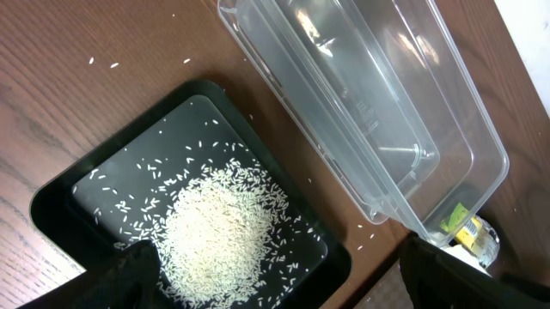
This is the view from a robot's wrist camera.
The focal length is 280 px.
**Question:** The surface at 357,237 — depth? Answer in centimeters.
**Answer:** 36.2 centimeters

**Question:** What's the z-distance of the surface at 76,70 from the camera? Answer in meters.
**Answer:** 0.253 meters

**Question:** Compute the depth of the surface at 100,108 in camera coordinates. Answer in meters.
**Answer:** 0.261 meters

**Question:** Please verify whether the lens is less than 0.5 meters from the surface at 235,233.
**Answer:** yes

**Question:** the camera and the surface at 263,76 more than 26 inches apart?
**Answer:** no

